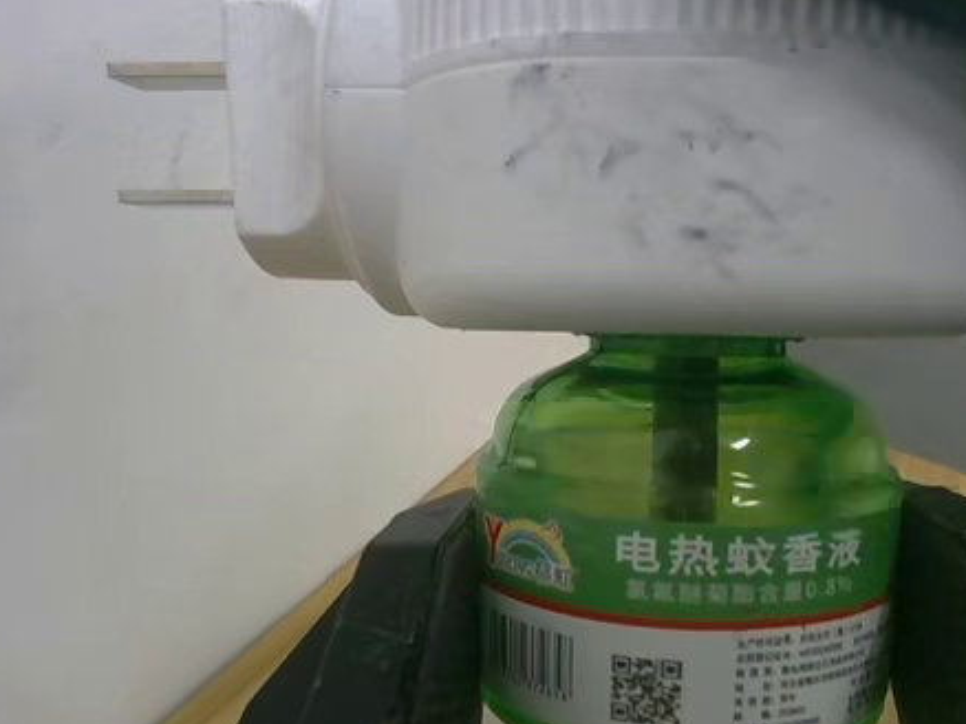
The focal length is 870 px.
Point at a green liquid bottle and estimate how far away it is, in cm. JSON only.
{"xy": [706, 614], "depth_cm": 7.2}
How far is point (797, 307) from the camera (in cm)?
6.2
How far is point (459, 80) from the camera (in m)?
0.063
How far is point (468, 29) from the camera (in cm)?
6.2
